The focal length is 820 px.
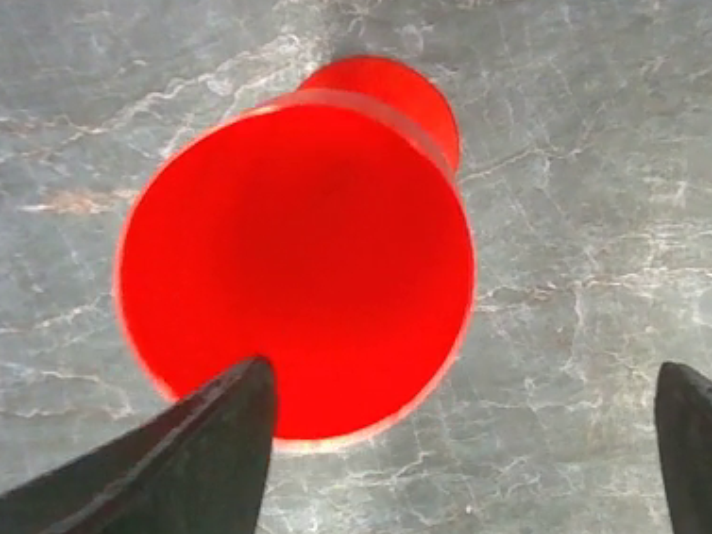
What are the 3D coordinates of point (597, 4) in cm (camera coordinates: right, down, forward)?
(9.6, -10.4, 31.4)

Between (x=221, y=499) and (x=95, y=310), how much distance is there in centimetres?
28.2

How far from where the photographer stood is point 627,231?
343 mm

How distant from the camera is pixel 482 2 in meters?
0.319

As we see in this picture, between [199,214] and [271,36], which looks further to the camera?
[271,36]

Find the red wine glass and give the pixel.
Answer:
(299, 274)

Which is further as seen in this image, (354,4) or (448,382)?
(448,382)

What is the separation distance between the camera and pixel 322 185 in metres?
0.188

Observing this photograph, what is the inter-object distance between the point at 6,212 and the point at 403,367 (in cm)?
24.1

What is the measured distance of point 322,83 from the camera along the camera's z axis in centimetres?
32.8

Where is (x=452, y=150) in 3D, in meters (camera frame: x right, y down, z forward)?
(0.040, -0.048, 0.331)

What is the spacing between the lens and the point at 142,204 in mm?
191

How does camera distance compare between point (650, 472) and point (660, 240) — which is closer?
point (660, 240)

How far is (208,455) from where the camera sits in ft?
0.373

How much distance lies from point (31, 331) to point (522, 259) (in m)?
0.223

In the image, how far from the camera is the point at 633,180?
33.5 cm

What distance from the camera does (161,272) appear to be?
7.74 inches
